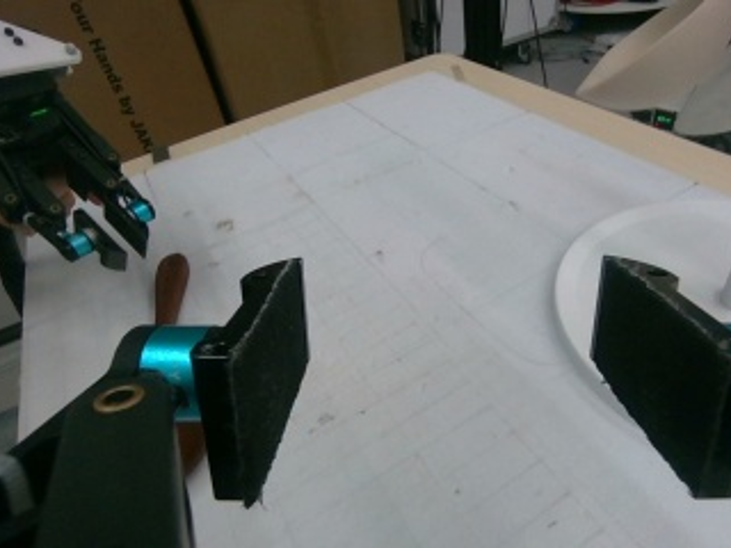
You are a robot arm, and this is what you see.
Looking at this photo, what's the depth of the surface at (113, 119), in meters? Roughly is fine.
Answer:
1.78 meters.
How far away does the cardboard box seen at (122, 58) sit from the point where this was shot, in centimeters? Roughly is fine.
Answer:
169 centimeters.
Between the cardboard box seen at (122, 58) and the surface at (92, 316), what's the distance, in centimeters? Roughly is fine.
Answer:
161 centimeters.
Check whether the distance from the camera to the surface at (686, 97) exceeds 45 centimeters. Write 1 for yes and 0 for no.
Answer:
0
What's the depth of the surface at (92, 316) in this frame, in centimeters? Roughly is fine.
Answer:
39 centimeters.
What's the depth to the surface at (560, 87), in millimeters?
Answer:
2083 millimeters.
